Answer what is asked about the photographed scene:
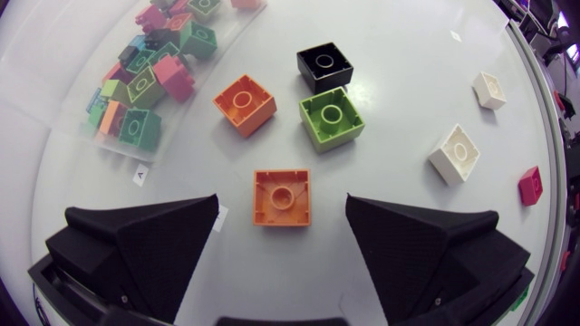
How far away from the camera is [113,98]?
0.087 metres

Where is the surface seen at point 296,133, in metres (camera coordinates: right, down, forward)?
(0.011, -0.010, 0.145)

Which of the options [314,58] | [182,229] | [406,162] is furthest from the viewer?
[314,58]

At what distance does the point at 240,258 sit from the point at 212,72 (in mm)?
158

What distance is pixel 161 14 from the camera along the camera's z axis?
91 millimetres

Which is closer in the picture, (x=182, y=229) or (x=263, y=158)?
(x=182, y=229)

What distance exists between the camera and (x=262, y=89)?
133mm

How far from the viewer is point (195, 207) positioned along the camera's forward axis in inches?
3.09

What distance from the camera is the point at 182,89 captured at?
5.77 inches

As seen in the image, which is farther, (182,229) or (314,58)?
(314,58)

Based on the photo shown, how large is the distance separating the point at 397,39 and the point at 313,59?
0.108 m

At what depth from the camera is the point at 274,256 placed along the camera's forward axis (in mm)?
118

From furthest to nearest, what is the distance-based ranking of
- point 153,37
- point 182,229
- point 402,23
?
1. point 402,23
2. point 153,37
3. point 182,229

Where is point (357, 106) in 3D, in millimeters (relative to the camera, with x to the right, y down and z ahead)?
(58, -31, 147)

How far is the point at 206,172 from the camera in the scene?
14.3cm

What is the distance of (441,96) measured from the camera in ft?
0.462

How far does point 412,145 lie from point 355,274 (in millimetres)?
100

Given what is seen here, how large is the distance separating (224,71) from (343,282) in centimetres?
19.4

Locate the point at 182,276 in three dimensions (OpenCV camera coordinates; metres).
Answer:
(-0.040, 0.052, 0.064)

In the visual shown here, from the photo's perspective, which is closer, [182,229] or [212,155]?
[182,229]

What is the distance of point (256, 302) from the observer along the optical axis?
108 millimetres

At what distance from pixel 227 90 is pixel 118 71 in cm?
7.7

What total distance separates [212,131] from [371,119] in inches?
4.78
